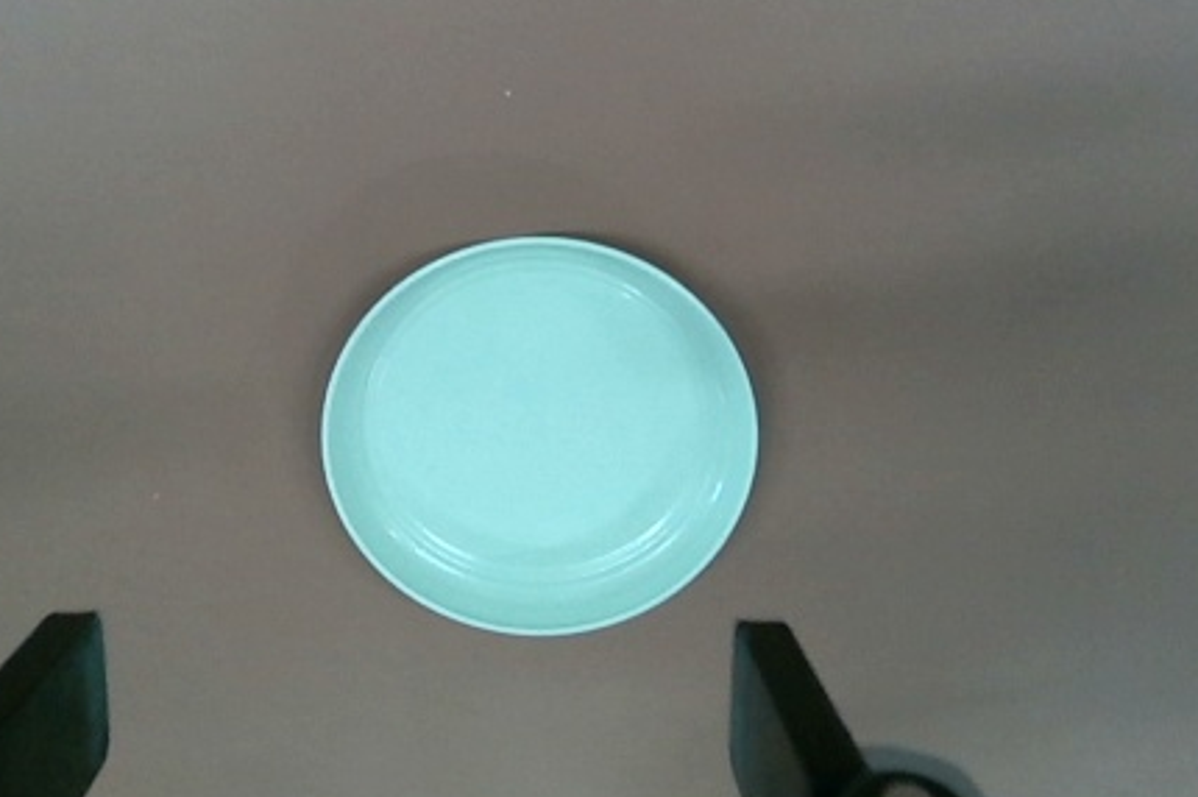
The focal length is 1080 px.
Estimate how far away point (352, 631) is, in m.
0.548
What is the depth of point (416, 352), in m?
0.499
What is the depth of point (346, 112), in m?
0.473
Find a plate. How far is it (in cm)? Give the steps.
Location: (539, 427)
Opposite edges: (324, 436), (756, 436)
Size in pixels = 756 - 324 = 432 px
True size ≈ 19.7 cm
Distance = focal length × true size / size in pixels = 1080 × 19.7 / 432 = 49.2 cm
